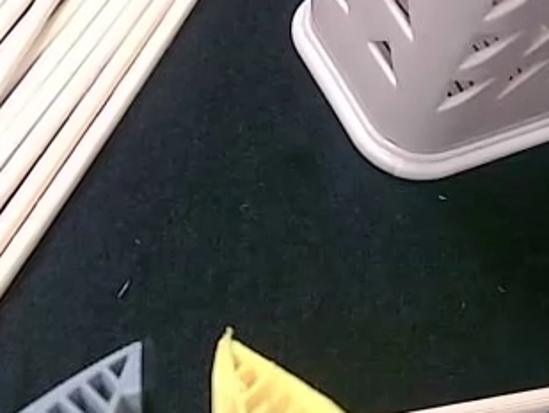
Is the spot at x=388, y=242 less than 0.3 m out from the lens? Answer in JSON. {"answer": true}
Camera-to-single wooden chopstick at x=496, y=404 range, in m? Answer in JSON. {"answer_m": 0.19}
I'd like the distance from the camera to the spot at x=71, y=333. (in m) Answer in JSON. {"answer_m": 0.19}
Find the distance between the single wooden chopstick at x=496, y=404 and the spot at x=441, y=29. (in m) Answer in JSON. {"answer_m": 0.09}
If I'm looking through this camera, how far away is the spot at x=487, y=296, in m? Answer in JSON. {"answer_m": 0.21}
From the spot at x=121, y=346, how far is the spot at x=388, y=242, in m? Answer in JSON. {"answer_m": 0.07}
